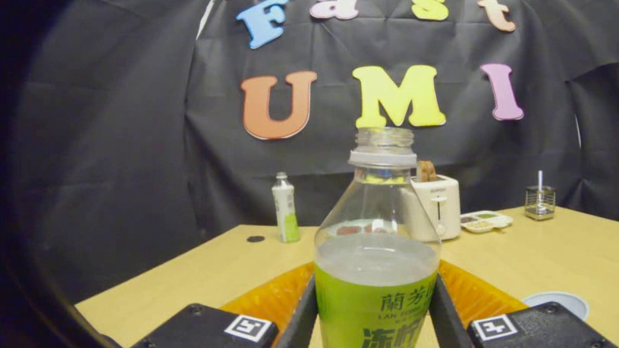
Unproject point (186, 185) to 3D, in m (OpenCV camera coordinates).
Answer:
(-0.492, 0.054, 0.873)

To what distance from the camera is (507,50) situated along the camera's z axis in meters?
0.683

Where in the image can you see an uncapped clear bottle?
(375, 251)

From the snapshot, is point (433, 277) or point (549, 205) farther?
point (549, 205)

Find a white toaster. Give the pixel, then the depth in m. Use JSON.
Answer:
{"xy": [437, 205], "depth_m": 0.494}

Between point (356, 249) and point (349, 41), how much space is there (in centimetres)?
100.3

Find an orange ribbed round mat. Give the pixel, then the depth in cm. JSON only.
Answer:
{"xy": [265, 299], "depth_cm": 10.2}

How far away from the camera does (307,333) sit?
0.304 ft

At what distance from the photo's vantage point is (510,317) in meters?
0.050

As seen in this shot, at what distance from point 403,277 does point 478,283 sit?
0.046m

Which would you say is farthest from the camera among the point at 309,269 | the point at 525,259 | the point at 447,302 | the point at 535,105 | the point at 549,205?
the point at 535,105

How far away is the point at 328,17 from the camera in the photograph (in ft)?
2.848

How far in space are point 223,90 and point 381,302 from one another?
3.354 ft

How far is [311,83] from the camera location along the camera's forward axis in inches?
34.37

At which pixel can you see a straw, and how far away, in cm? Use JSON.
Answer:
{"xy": [539, 202], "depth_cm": 44.9}

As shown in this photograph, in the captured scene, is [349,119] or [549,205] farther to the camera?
[349,119]

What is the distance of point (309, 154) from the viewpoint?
0.862 metres

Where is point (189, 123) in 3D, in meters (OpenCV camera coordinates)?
(-0.507, -0.217, 0.890)

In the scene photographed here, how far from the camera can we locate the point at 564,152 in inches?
24.19

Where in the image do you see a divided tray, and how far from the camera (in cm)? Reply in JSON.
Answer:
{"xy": [486, 221], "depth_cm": 53.0}

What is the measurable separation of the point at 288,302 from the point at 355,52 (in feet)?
3.221

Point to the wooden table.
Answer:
[606,258]

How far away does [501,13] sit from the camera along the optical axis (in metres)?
0.668
